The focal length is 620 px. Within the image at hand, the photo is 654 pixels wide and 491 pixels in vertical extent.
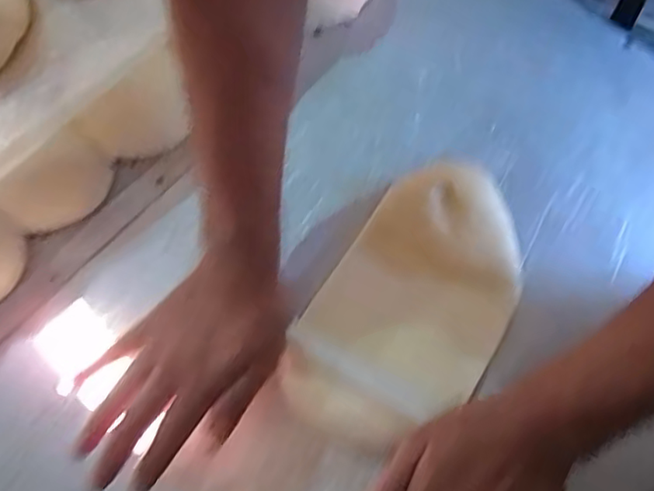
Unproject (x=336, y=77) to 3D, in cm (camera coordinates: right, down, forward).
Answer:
(0.8, -13.9, 51.2)

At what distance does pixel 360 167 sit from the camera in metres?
0.497

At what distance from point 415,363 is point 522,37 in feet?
0.928

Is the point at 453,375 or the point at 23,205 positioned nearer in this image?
the point at 453,375

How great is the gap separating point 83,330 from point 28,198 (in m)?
0.110

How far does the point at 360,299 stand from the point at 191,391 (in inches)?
5.26

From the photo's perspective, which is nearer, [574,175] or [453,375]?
[453,375]

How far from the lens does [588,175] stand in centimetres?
46.5

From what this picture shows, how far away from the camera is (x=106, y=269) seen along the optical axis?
1.618 feet

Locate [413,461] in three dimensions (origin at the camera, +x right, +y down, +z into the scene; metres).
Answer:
(0.051, 0.128, 0.367)

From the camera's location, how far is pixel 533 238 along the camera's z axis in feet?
1.504

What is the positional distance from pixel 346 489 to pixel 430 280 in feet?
0.506

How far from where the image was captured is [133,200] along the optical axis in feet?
1.669

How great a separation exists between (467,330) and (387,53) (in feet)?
0.788

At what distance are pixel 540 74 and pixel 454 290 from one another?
199 mm

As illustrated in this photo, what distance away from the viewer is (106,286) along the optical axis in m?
0.487

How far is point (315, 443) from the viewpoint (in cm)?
43.2

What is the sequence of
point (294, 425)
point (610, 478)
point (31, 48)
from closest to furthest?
1. point (610, 478)
2. point (294, 425)
3. point (31, 48)

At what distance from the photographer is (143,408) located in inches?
15.77

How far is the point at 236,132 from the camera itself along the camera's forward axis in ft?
1.199

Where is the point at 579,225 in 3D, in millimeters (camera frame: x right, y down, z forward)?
(185, -15, 455)

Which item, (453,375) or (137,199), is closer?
(453,375)

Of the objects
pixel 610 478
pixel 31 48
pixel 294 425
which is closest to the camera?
pixel 610 478
